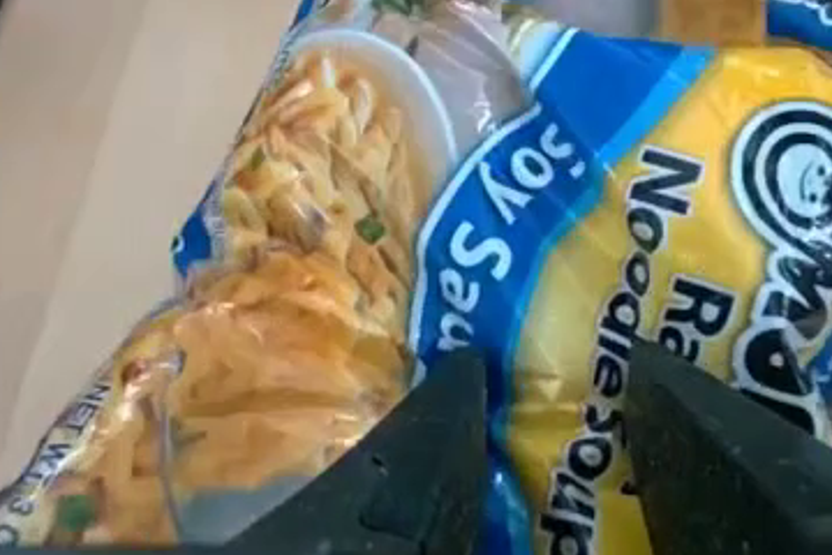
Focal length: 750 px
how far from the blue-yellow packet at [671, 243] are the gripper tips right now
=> My estimate: 0.03m.
